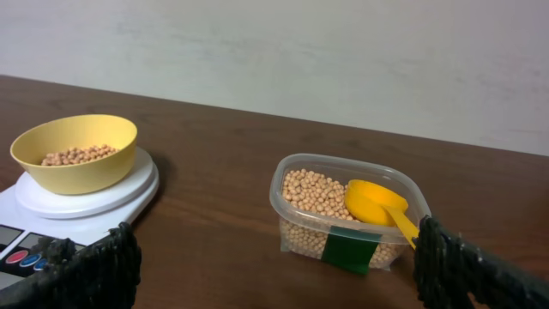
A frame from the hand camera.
The gap between the jaw tips and the bowl at column 75, row 153 is about 33.2 cm.
To bring the tool in line with the green label at column 347, row 250, nudge it right.
